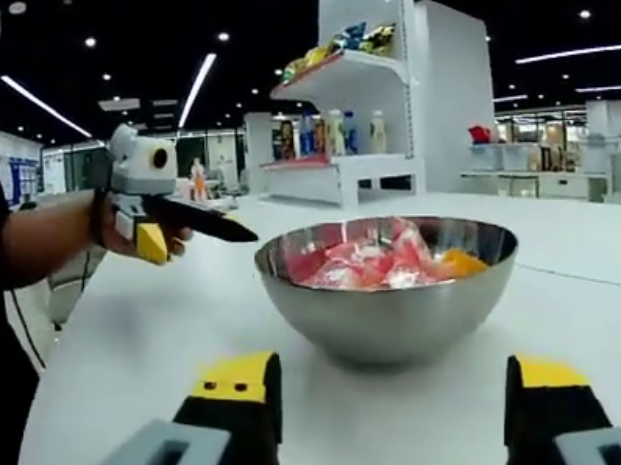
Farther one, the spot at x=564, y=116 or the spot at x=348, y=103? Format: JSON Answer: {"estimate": "spot at x=564, y=116"}
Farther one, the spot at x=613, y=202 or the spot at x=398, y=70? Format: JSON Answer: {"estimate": "spot at x=613, y=202"}
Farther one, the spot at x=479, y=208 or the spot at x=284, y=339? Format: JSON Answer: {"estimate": "spot at x=479, y=208"}
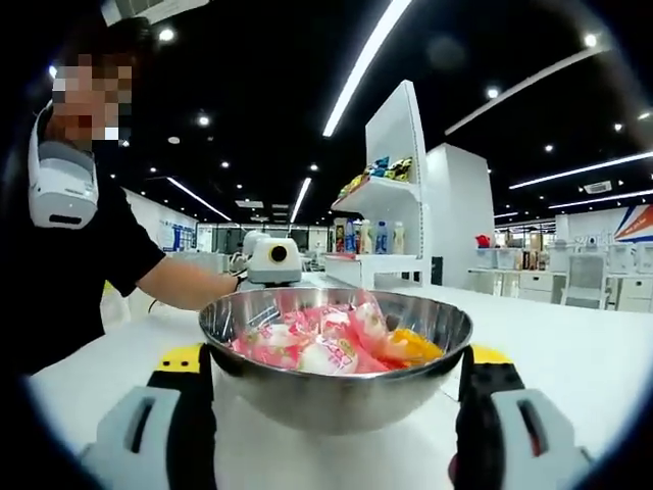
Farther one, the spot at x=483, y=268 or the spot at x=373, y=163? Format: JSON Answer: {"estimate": "spot at x=483, y=268"}
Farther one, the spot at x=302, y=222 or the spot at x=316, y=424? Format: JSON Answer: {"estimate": "spot at x=302, y=222"}
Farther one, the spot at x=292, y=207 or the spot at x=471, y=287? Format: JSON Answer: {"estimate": "spot at x=292, y=207"}
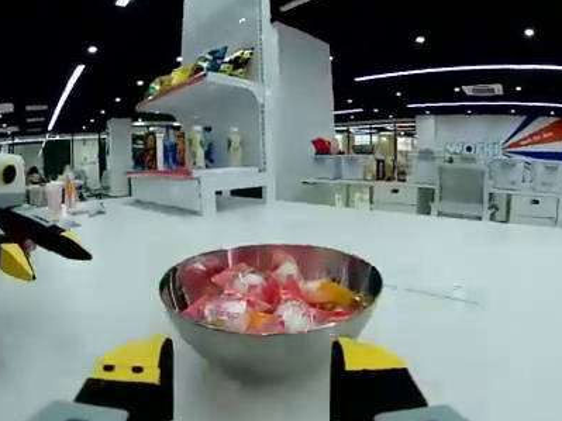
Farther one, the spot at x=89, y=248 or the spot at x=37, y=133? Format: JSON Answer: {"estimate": "spot at x=37, y=133"}
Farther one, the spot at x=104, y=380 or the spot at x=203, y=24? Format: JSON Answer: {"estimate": "spot at x=203, y=24"}
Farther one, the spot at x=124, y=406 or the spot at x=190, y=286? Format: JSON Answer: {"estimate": "spot at x=190, y=286"}
